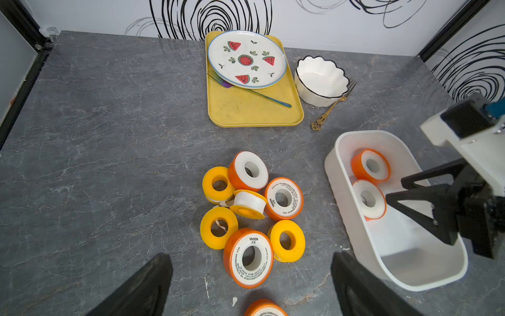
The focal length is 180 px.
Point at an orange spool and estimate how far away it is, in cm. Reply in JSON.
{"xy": [250, 275], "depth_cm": 24.7}
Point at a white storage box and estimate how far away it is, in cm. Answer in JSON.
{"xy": [404, 255], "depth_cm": 31.9}
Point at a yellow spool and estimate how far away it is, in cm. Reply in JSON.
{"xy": [220, 213], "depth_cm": 28.2}
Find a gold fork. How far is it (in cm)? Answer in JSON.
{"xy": [316, 124], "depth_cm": 42.2}
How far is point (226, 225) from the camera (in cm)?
29.4
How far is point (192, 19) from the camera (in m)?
0.47
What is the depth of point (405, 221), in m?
0.34
